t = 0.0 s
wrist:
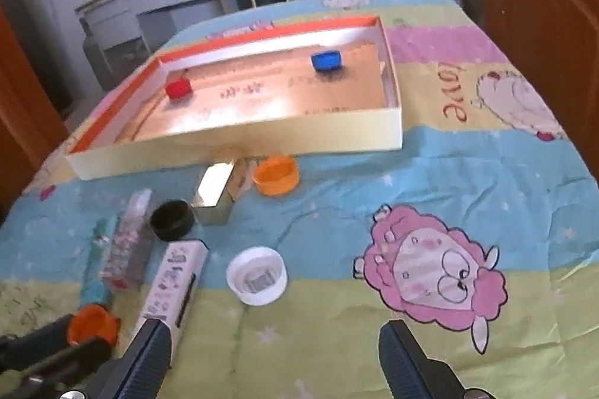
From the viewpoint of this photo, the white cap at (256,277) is 0.189 m away.
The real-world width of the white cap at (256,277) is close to 0.031 m.
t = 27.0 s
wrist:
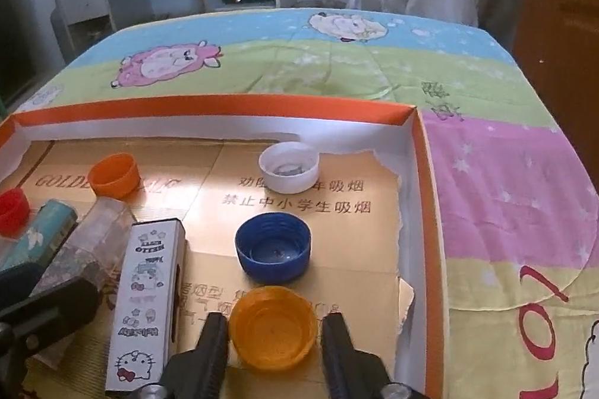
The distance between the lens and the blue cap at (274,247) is 0.154 m.
